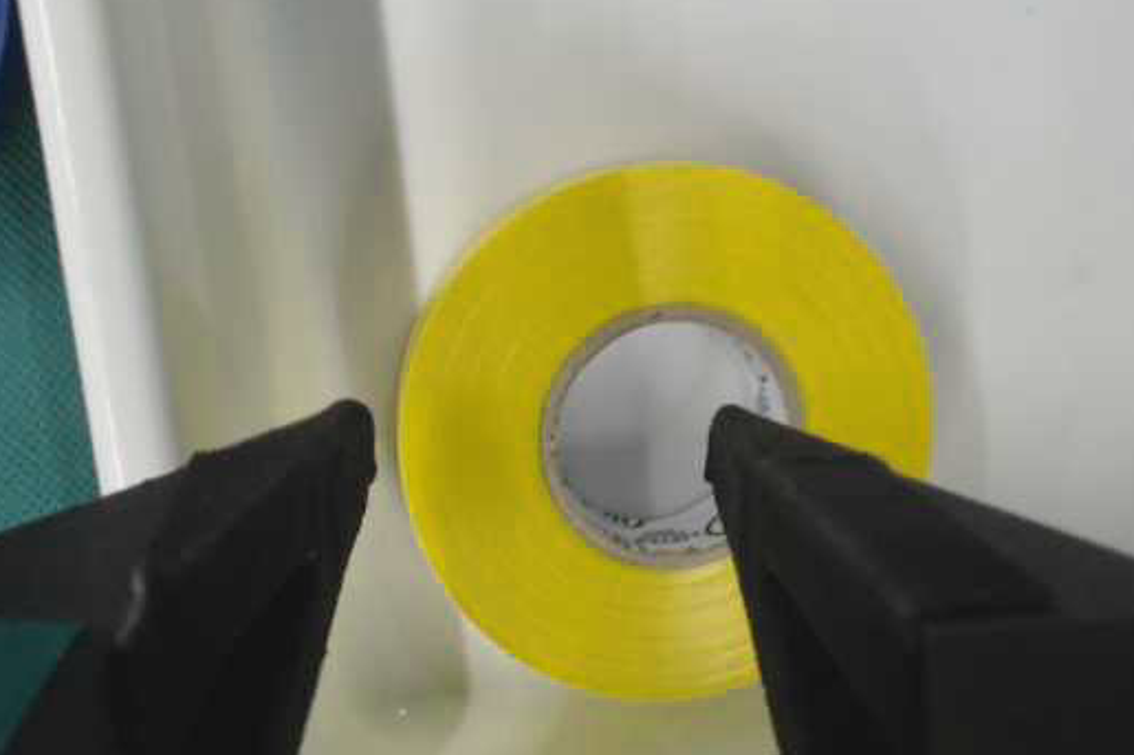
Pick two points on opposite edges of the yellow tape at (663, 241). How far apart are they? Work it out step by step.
Physical size ≈ 7.4 cm
Edges: (477, 626), (826, 209)
Size in pixels = √((826 − 477)² + (626 − 209)²) = 544 px
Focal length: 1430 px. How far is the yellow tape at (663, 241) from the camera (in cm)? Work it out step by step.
Distance from the camera = focal length × physical size / size in pixels = 1430 × 7.4 / 544 = 19.5 cm
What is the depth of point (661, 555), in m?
0.203
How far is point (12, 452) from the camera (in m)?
0.201
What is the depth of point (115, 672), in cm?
8.3
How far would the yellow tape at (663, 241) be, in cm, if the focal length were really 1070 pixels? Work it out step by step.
Distance from the camera = focal length × physical size / size in pixels = 1070 × 7.4 / 544 = 14.6 cm
